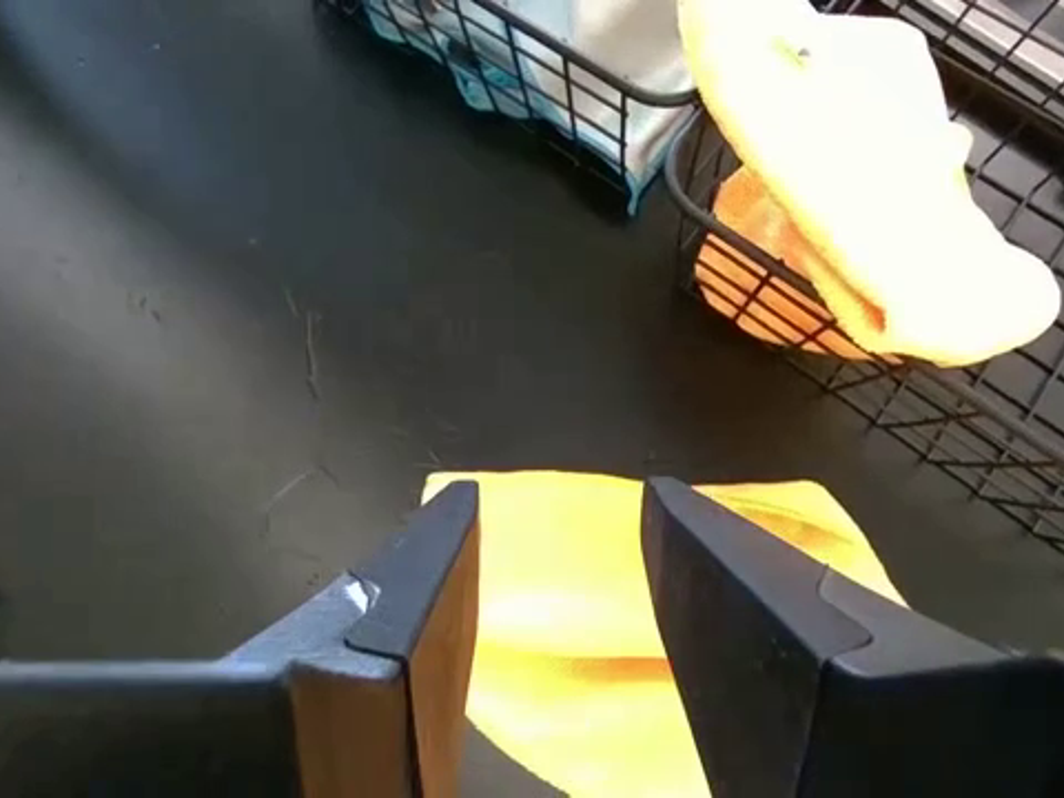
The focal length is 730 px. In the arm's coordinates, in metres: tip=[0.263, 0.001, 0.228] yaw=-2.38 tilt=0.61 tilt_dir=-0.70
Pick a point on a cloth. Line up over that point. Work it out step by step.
Cloth: at (575, 706)
Spot straight below the gripper: (573, 555)
Offset right in the picture ≈ -0.001 m
Offset up in the picture ≈ -0.063 m
Picture right, in the arm's axes = (cos(yaw), sin(yaw)) = (cos(-2.38), sin(-2.38)) = (-0.724, -0.690)
Picture up, in the arm's axes = (-sin(yaw), cos(yaw)) = (0.690, -0.724)
Move = offset right · picture right + offset up · picture up = -0.001 · (-0.724, -0.690) + (-0.063) · (0.690, -0.724) = (-0.043, 0.046) m
Target = tip + move = (0.263, 0.001) + (-0.043, 0.046) = (0.220, 0.047) m
Length of the move = √((-0.043)² + 0.046²) = 0.063 m
Lined up already (within 0.02 m)? 0.063 ≥ 0.02, so no
